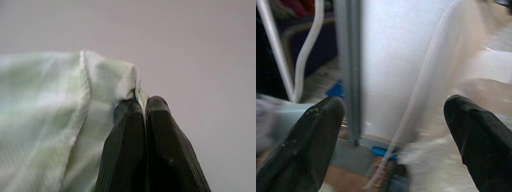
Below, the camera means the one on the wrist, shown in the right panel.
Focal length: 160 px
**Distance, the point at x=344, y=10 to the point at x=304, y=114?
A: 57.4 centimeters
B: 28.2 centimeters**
A

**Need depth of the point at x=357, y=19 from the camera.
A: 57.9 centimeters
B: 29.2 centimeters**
A

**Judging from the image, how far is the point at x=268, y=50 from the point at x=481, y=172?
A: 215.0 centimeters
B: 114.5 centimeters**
B

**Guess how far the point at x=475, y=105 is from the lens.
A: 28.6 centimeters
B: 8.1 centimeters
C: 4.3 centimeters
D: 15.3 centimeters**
B

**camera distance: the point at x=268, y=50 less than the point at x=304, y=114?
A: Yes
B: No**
B

